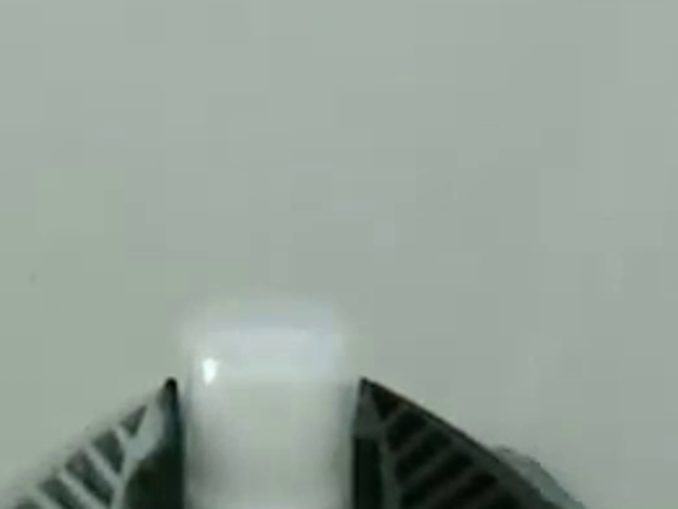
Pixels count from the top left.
Operator: Depth of point (583, 120) from the viewer? Tell me briefly.
Robot: Point (583, 120) is at a depth of 85.0cm.
Operator: Is point (393, 258) located more distant from the camera compared to point (274, 11)?
Robot: yes
Operator: Give me the range from the camera to point (479, 331). Tell me briefly.
Robot: The distance from the camera to point (479, 331) is 87.2cm.
Operator: Which is the far one, point (364, 81) or point (603, 385)? Tell me briefly.
Robot: Depth comparison of point (364, 81) and point (603, 385): the farther is point (603, 385).
Operator: Has point (398, 201) got more than 50cm of space between it and the camera?
Robot: yes
Operator: So how far is point (274, 11) from point (393, 258)? Tell me briefly.
Robot: A straight line from point (274, 11) to point (393, 258) would be 21.0cm long.
